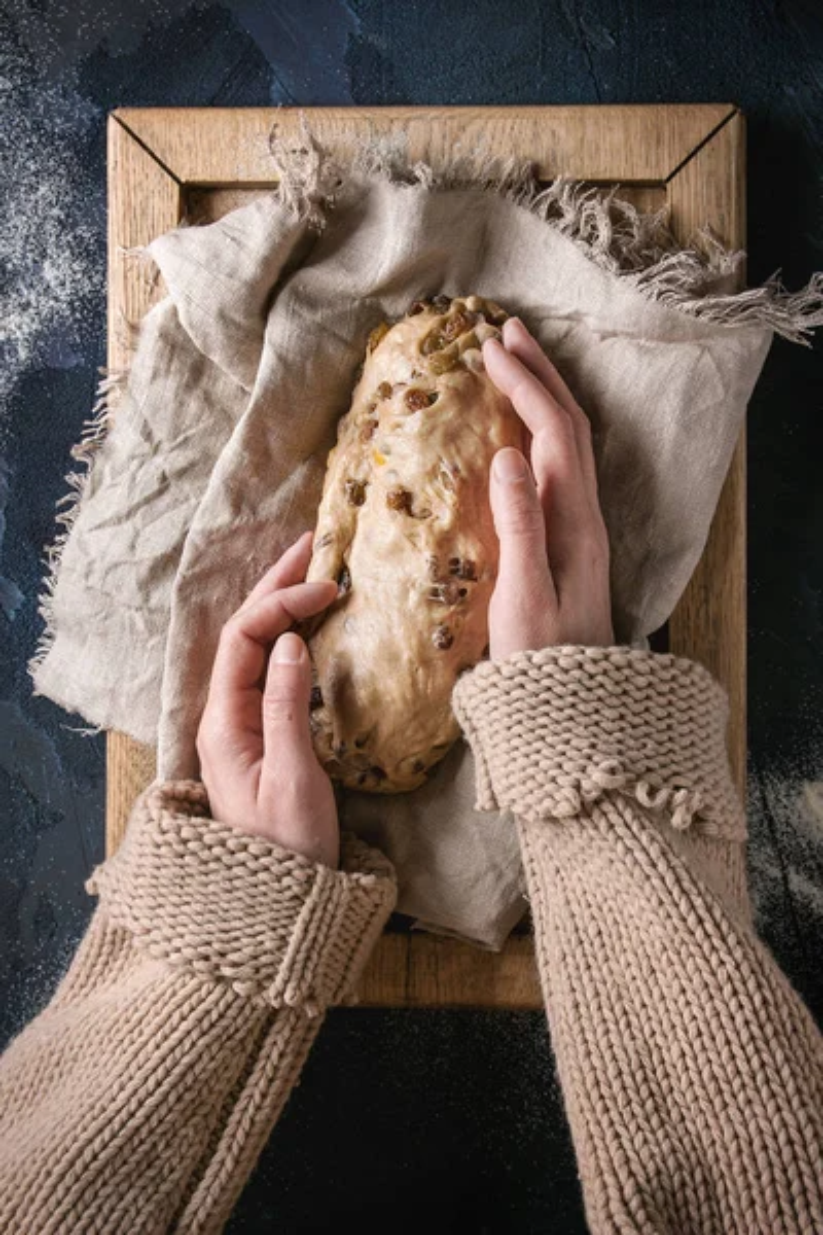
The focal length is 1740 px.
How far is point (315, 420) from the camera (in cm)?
93.1
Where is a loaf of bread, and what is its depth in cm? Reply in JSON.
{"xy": [406, 544], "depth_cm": 86.7}
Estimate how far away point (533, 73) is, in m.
0.99
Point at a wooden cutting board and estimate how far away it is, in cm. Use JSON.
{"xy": [558, 147], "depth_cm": 92.4}
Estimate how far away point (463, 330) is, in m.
0.88
